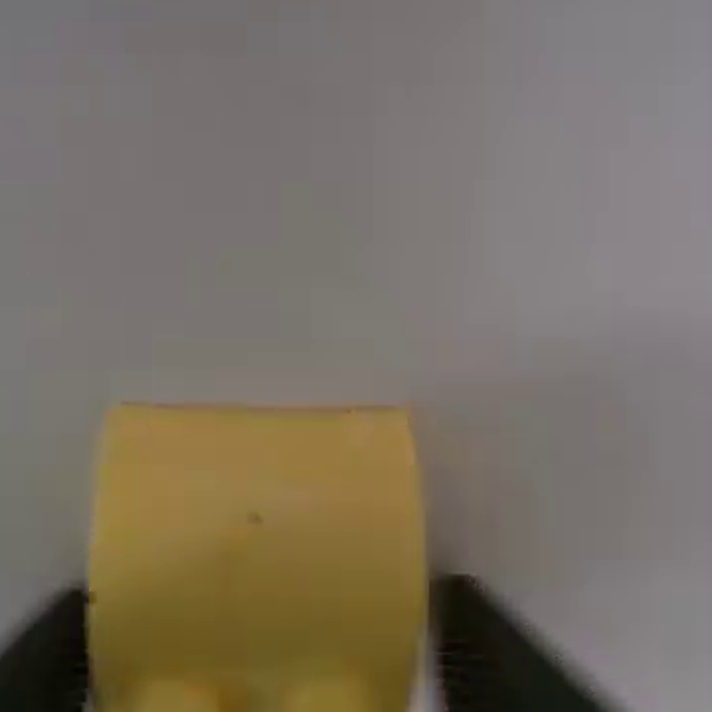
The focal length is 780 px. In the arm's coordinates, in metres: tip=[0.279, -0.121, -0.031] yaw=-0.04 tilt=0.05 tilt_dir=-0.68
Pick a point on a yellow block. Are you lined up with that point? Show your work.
Yellow block: pixel (260, 548)
Spot straight below the gripper: (268, 625)
Error right in the picture ≈ -0.001 m
Error up in the picture ≈ 0.024 m
Picture right, in the arm's axes = (cos(yaw), sin(yaw)) = (cos(-0.04), sin(-0.04)) = (0.999, -0.040)
Picture up, in the arm's axes = (-sin(yaw), cos(yaw)) = (0.040, 0.999)
Move = error right × picture right + error up × picture up = -0.001 × (0.999, -0.040) + 0.024 × (0.040, 0.999) = (0.000, 0.024) m
Target = tip + move = (0.279, -0.121) + (0.000, 0.024) = (0.279, -0.097) m
Distance to move = √(0.000² + 0.024²) = 0.024 m
Lined up (within 0.02 m)? 0.024 ≥ 0.02, so no
